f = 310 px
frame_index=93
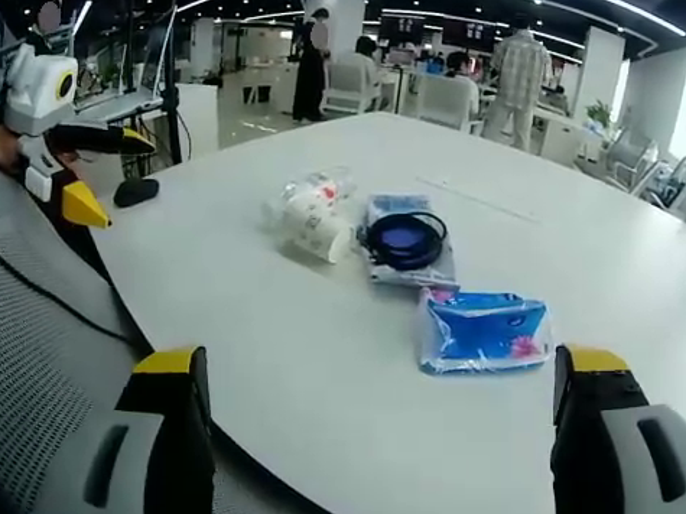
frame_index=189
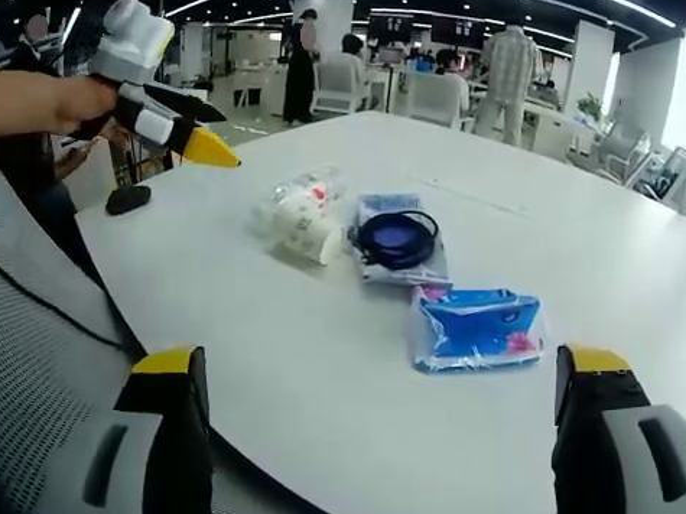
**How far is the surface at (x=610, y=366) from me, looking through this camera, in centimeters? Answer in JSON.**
{"value_cm": 6.8}

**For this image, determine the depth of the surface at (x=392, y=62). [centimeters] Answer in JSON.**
{"value_cm": 307.7}

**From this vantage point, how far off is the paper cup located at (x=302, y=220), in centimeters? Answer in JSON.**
{"value_cm": 35.9}

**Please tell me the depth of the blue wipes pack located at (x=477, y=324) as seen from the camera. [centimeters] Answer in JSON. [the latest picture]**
{"value_cm": 26.2}

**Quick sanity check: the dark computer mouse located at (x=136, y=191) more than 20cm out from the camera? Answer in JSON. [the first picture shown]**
{"value": true}

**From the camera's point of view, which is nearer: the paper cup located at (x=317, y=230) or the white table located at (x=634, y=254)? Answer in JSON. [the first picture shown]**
{"value": "paper cup"}

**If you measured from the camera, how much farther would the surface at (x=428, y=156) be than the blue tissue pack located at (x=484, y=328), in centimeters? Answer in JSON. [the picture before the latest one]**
{"value_cm": 49.4}

